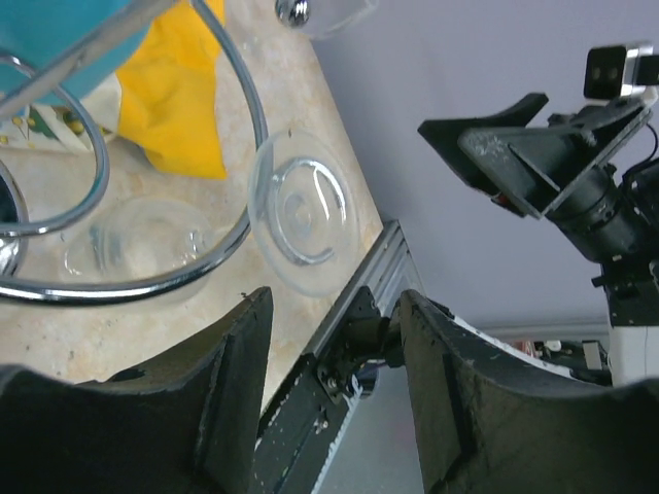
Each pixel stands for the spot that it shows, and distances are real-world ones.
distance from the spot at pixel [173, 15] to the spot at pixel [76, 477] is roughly 43.3 cm
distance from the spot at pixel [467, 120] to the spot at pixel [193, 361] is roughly 32.4 cm
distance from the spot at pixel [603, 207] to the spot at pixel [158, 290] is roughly 34.8 cm
